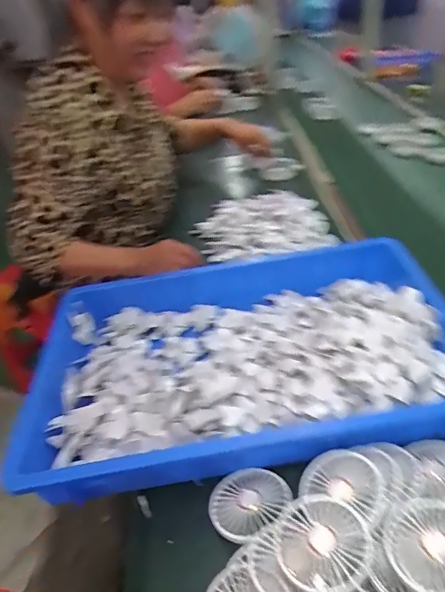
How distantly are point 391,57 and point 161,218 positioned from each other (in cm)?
167.2

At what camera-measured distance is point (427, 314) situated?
0.573 meters

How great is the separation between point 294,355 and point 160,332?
0.247 meters

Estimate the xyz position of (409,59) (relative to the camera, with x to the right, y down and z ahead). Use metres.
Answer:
(0.873, -1.096, 2.064)

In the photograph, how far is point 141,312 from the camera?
2.564 feet

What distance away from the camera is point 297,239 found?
0.932 meters

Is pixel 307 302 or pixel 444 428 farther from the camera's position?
pixel 307 302

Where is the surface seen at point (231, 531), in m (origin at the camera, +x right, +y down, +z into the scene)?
(0.010, 0.253, 0.443)

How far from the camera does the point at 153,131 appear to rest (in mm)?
1175

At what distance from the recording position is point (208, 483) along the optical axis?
50.6cm

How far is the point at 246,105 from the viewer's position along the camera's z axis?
1.811 meters

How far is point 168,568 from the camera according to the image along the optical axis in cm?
45.0

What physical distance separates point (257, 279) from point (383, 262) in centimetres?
23.1

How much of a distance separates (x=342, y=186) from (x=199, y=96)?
61.4cm

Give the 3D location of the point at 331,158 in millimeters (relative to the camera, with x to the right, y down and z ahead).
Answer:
(396, -492, 1582)

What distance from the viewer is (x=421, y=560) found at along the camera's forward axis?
1.185 ft

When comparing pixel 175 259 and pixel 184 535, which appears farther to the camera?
pixel 175 259

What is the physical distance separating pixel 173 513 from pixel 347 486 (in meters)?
0.201

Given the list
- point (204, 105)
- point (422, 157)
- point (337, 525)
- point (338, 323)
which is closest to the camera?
point (337, 525)

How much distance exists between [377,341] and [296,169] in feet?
2.600

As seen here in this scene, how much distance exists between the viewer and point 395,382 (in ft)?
1.563

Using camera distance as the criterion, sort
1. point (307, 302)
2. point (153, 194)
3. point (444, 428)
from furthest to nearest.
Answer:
point (153, 194) → point (307, 302) → point (444, 428)
